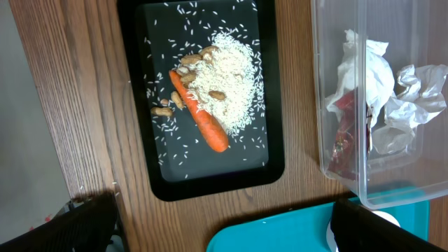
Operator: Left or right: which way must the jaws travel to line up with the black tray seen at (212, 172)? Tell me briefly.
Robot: Left, as far as I can tell.
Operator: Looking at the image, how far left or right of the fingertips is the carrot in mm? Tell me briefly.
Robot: I'd say 15 millimeters left.
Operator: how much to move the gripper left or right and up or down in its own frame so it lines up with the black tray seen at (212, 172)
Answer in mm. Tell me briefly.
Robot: Go 19 millimeters left and 143 millimeters down.
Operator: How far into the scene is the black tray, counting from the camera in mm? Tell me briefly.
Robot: 346 millimeters from the camera.
